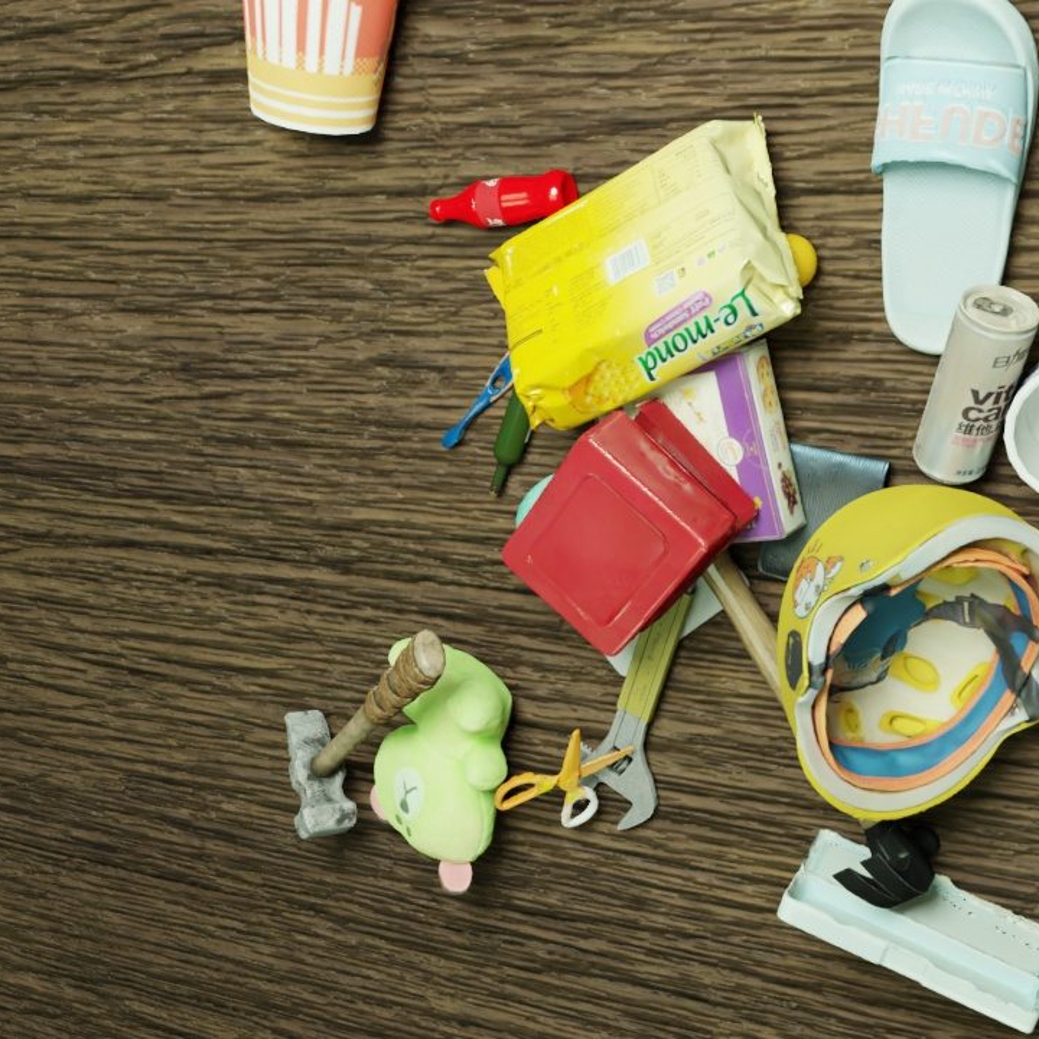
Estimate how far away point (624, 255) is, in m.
0.913
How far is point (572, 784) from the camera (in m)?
1.111
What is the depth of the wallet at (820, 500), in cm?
100.6
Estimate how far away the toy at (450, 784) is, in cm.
115.6
